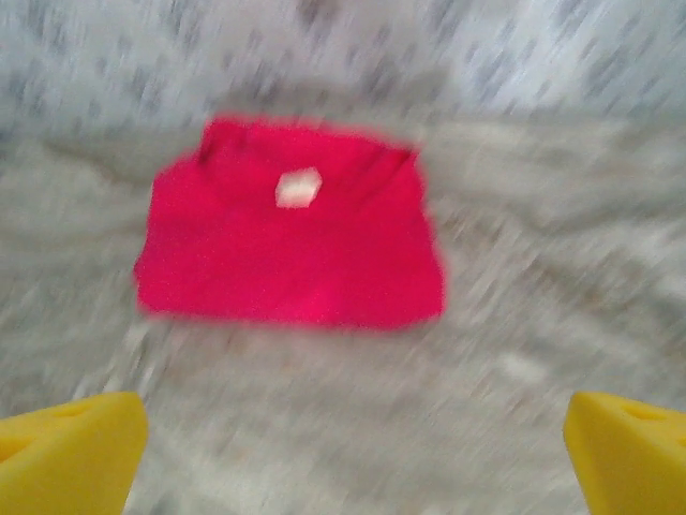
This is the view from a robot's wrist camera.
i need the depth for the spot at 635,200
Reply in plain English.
In camera coordinates, the spot at 635,200 has a depth of 37.5 centimetres.
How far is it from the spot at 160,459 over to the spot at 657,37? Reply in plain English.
The spot at 160,459 and the spot at 657,37 sit about 55.1 centimetres from each other.
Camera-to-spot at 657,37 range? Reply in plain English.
In camera coordinates, the spot at 657,37 has a depth of 39.9 centimetres.
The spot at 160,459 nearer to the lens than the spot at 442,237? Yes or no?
Yes.
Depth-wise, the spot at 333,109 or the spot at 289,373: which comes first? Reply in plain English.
Of the spot at 333,109 and the spot at 289,373, the one in front from the camera's view is the spot at 289,373.
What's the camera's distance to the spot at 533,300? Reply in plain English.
The spot at 533,300 has a depth from the camera of 31.8 centimetres.
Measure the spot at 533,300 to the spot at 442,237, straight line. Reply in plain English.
The real-world distance between the spot at 533,300 and the spot at 442,237 is approximately 8.6 centimetres.
